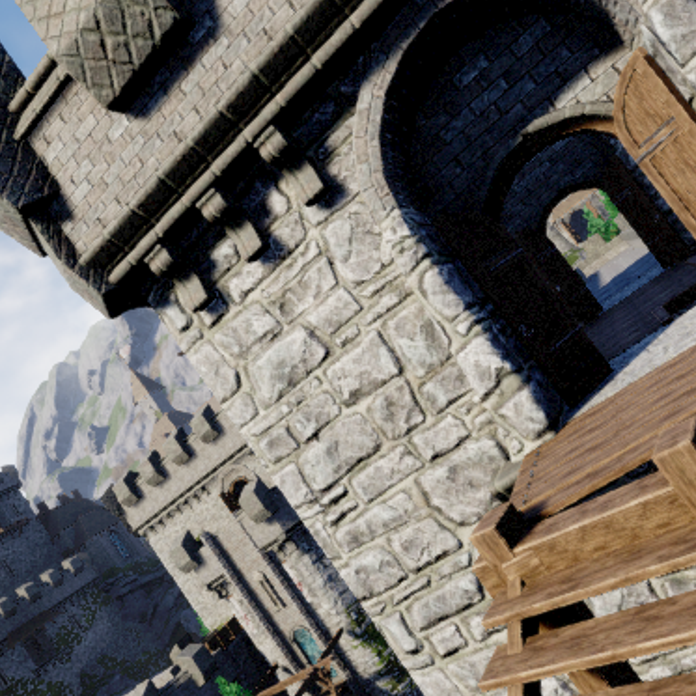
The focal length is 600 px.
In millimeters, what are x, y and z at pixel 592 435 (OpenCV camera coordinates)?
(2147, 769, 5096)

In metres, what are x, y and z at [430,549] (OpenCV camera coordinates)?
(0.98, 2.38, 6.96)

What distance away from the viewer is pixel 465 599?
689 centimetres

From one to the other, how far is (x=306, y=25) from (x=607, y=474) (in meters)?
5.06

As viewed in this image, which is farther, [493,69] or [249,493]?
[249,493]

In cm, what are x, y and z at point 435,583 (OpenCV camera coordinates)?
(106, 280, 701)

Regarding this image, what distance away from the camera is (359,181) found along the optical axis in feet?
21.4

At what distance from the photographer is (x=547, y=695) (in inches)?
263

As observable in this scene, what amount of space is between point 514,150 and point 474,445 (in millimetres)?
3431

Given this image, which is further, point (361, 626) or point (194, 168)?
point (361, 626)

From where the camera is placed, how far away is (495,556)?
404 centimetres

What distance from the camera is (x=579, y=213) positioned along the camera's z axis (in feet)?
252

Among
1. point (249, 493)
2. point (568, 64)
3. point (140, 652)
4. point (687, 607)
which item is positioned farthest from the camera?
point (140, 652)

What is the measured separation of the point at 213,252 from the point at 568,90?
14.9ft

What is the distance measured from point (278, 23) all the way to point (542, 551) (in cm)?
554

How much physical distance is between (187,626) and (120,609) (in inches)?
346

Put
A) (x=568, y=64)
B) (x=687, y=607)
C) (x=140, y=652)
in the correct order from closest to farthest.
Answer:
1. (x=687, y=607)
2. (x=568, y=64)
3. (x=140, y=652)

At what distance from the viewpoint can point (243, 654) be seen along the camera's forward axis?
137 feet

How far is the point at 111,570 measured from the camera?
75.8m

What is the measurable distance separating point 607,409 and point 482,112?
12.4 feet

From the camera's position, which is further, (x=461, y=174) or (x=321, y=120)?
(x=461, y=174)

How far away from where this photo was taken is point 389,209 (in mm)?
6457

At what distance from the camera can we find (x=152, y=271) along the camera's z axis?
785 centimetres
